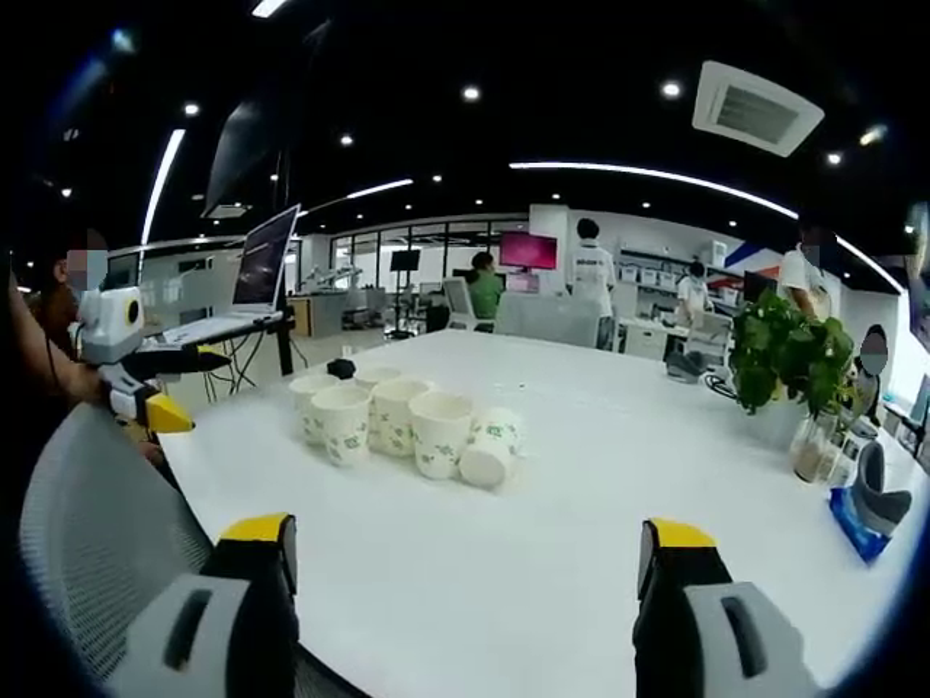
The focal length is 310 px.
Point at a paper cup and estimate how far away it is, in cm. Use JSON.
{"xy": [496, 442], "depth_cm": 32.6}
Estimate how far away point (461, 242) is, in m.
5.300
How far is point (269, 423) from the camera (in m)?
0.433
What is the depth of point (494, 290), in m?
2.394
